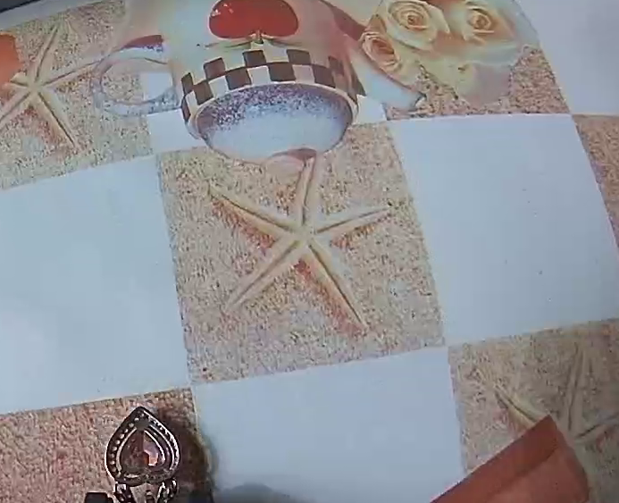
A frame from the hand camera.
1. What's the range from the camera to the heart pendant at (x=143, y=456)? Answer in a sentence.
Relative to the camera, the heart pendant at (x=143, y=456) sits at a depth of 121 millimetres.
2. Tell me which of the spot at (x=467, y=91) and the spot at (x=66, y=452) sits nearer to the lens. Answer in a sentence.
Of the spot at (x=66, y=452) and the spot at (x=467, y=91), the one nearer the lens is the spot at (x=66, y=452).
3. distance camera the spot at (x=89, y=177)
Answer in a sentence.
Looking through the camera, the spot at (x=89, y=177) is about 143 millimetres away.
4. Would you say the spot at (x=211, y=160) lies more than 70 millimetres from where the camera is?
yep
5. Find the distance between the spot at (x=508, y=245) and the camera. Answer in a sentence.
The camera's distance to the spot at (x=508, y=245) comes out to 149 millimetres.
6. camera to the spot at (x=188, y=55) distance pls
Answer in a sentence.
The spot at (x=188, y=55) appears at a camera distance of 157 millimetres.
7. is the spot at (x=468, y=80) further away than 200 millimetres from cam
nope
